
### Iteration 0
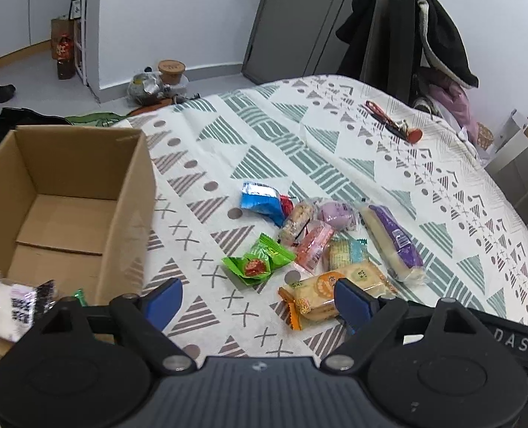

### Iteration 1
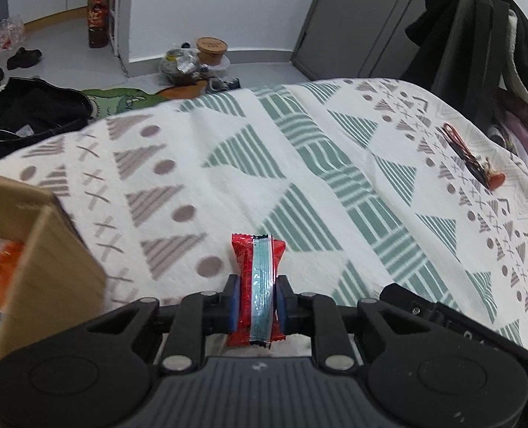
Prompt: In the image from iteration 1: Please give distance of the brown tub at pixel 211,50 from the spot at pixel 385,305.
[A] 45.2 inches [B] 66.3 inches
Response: A

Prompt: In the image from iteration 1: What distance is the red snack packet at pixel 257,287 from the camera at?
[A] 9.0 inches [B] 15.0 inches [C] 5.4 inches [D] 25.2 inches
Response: C

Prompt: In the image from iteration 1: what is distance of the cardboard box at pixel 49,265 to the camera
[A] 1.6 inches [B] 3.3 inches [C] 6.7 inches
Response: B

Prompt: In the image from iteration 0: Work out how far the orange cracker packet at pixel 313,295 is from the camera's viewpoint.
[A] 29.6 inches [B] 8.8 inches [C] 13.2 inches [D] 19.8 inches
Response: B

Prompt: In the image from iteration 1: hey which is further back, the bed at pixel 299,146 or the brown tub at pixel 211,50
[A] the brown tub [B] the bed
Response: A

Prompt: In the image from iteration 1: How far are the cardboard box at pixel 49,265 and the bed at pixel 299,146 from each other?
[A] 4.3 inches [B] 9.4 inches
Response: B

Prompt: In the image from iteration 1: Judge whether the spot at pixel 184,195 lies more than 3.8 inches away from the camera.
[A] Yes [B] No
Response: A

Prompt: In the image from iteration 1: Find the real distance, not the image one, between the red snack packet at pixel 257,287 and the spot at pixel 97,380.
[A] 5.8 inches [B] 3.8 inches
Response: B

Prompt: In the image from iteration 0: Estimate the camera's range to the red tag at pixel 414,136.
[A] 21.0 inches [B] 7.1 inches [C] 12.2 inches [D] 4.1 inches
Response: A

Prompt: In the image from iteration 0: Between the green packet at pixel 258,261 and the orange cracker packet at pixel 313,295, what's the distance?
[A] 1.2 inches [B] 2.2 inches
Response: B

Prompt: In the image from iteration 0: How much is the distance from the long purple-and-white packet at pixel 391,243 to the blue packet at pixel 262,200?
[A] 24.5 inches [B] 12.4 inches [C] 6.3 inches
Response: C

